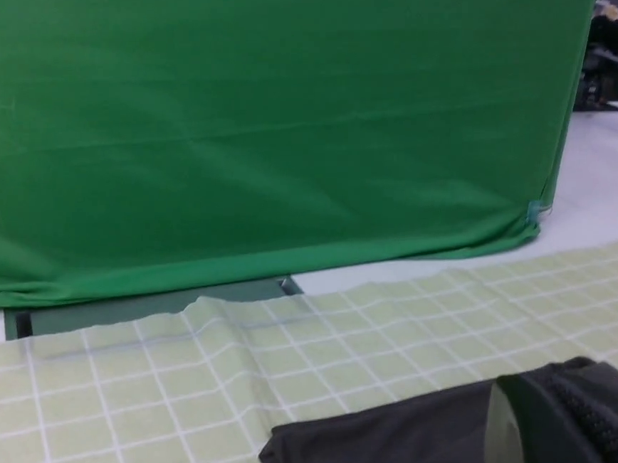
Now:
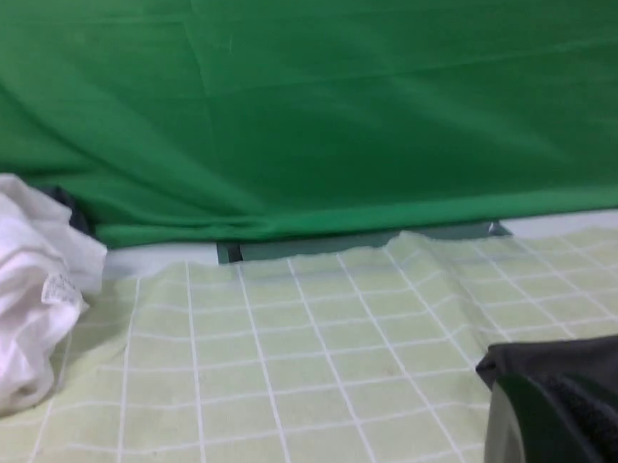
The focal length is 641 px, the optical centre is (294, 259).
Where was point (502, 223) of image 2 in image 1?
[294, 278]
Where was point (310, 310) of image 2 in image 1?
[103, 395]
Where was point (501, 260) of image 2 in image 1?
[290, 323]
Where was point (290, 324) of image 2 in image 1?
[81, 414]
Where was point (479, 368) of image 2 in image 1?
[261, 456]
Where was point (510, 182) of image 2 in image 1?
[301, 239]
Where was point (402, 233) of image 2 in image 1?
[200, 298]
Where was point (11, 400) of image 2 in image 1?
out of view
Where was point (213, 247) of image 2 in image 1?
[0, 317]
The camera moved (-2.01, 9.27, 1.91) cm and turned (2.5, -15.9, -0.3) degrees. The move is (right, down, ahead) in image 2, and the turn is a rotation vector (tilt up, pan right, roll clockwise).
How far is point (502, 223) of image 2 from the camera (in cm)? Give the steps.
In image 1: (294, 278)
Lens distortion: small
With the camera's turn undone = (294, 278) rotated by (-2.5, 15.9, 0.3) degrees = (477, 308)
Shift in y = 308 - 223 = 85 px
Pixels from centre = 308 - 259 = 49 px
Depth = (focal length · move down - pixels from centre · move ahead) / shift = (641 · 9.27 - 49 · 1.91) / 85 = (5942.07 - 93.59) / 85 = 5848.48 / 85 = 68.8 cm
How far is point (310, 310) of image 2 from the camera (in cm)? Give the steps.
In image 1: (103, 395)
Lens distortion: small
With the camera's turn undone = (103, 395) rotated by (-2.5, 15.9, 0.3) degrees = (285, 418)
Shift in y = 418 - 310 = 108 px
Pixels from centre = 418 - 259 = 159 px
Depth = (focal length · move down - pixels from centre · move ahead) / shift = (641 · 9.27 - 159 · 1.91) / 108 = (5942.07 - 303.69) / 108 = 5638.38 / 108 = 52.2 cm
